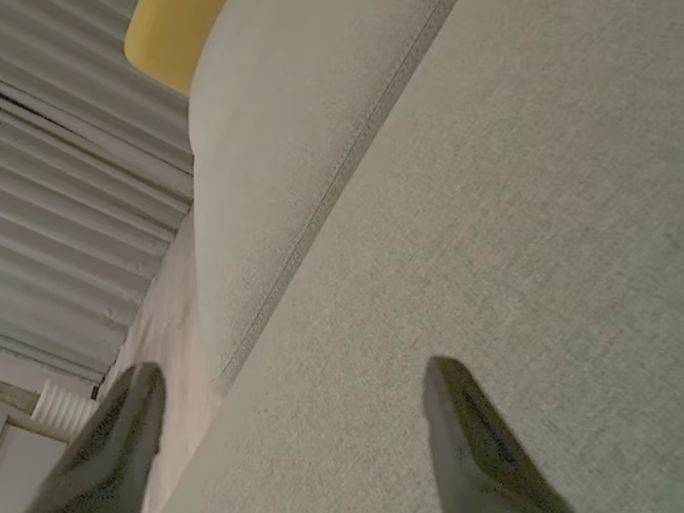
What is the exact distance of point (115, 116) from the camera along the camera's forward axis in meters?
3.615

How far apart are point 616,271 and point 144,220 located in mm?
3859

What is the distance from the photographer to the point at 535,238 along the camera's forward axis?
0.228 meters

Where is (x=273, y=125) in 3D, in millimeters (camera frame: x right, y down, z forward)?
(-82, -152, 778)

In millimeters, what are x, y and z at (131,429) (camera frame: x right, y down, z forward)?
(-30, 24, 87)

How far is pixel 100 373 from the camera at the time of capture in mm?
4037

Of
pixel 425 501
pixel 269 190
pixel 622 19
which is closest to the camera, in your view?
pixel 425 501

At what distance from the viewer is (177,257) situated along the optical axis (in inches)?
138.15

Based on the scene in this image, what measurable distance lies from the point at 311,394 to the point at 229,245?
1.484ft

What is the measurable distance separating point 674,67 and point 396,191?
6.09 inches

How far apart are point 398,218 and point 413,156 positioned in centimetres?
4.2

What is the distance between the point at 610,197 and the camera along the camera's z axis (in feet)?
0.683

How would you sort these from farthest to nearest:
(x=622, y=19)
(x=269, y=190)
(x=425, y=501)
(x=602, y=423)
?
1. (x=269, y=190)
2. (x=622, y=19)
3. (x=425, y=501)
4. (x=602, y=423)

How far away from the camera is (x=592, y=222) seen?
0.209 m

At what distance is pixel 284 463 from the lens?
30.8 centimetres

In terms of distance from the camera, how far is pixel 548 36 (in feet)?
0.933

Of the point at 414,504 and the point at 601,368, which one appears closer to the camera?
the point at 601,368

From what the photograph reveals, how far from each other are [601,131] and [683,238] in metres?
0.059

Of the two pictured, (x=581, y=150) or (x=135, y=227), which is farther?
(x=135, y=227)

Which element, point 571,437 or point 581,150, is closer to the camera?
point 571,437

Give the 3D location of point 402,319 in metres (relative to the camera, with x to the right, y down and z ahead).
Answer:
(0.025, 0.027, 0.275)

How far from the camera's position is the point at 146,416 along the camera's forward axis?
92 millimetres

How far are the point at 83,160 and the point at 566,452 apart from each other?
12.620ft
